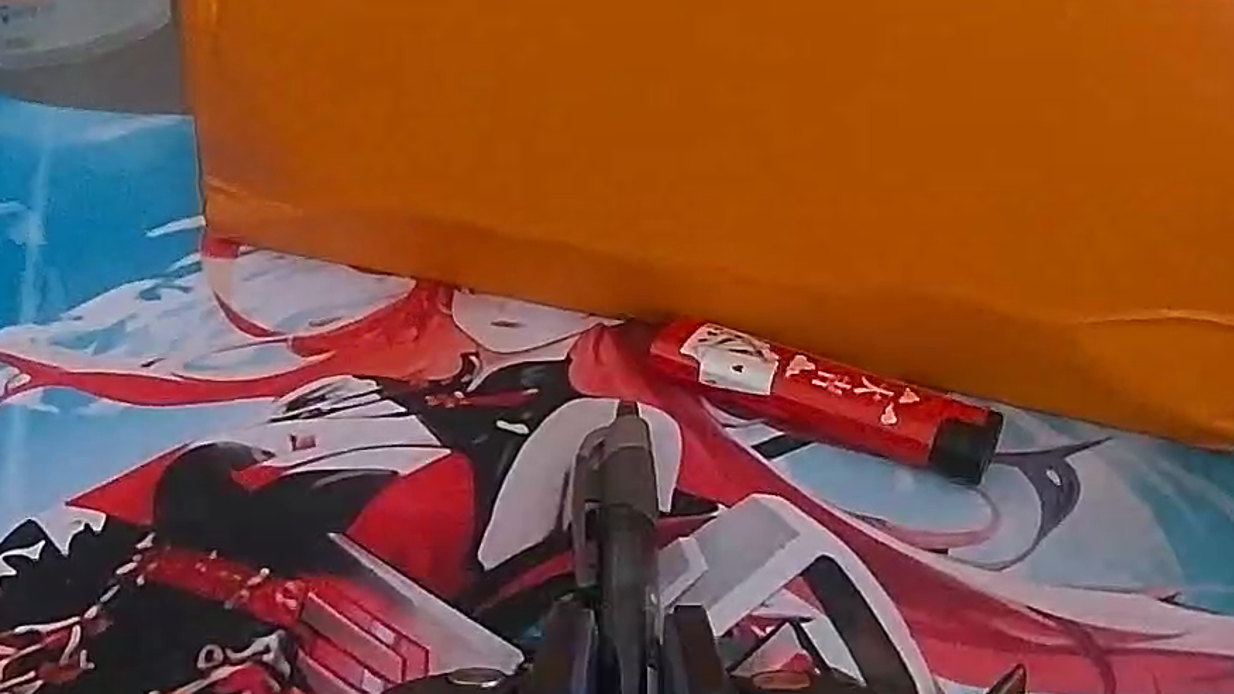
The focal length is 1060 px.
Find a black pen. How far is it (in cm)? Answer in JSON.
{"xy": [619, 519], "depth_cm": 13.8}
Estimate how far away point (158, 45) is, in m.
0.489
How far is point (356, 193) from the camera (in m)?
0.263
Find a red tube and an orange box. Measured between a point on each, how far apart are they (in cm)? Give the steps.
Red tube: at (821, 392), depth ≈ 21.6 cm
Orange box: at (758, 83), depth ≈ 20.7 cm
Gap in the image plane ≈ 6.4 cm
Depth gap = 21.6 - 20.7 = 0.9 cm
Distance = √(gap in the image plane² + depth gap²) = √(6.4² + 0.9²) = 6.5 cm
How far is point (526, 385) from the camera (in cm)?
23.5
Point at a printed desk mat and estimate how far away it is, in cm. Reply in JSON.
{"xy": [1223, 579], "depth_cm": 18.1}
